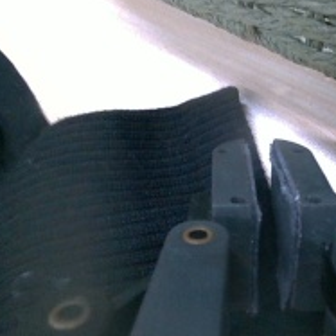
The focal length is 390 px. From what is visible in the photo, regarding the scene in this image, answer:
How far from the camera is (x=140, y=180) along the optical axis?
4.51 inches

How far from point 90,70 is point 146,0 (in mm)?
41

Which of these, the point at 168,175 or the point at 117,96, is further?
the point at 117,96

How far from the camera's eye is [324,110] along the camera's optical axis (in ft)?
0.38

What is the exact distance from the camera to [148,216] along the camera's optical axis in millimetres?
104

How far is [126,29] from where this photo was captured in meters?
0.17

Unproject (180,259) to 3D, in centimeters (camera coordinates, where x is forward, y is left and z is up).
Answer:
(6.3, -0.2, -1.4)

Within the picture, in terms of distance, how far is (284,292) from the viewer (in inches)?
3.21

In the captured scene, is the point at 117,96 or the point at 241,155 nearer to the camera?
the point at 241,155

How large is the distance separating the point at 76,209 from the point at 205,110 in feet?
0.16

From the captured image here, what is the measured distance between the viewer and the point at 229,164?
0.09 m

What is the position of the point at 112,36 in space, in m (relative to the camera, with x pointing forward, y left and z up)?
(0.177, 0.024, 0.059)

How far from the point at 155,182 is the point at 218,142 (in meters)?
0.02

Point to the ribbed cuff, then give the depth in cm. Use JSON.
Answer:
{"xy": [78, 203], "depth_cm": 11.1}

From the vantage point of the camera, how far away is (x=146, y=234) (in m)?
0.10

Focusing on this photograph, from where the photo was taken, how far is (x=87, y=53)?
0.589 feet

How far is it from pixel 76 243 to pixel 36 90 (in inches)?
4.04

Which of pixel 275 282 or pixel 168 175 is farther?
pixel 168 175
